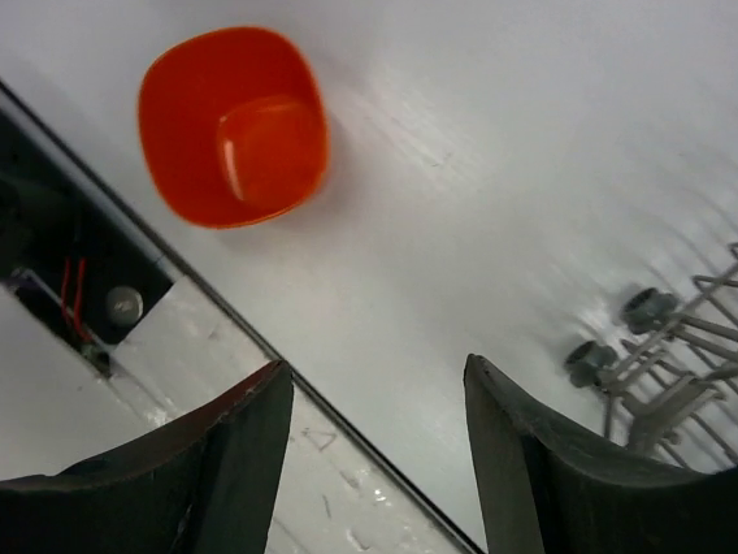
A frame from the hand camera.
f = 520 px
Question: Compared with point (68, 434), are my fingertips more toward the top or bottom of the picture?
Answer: top

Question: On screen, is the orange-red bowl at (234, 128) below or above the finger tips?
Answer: above

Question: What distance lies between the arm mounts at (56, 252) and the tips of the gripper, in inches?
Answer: approximately 12.9in

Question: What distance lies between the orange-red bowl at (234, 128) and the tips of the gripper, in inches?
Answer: approximately 11.0in

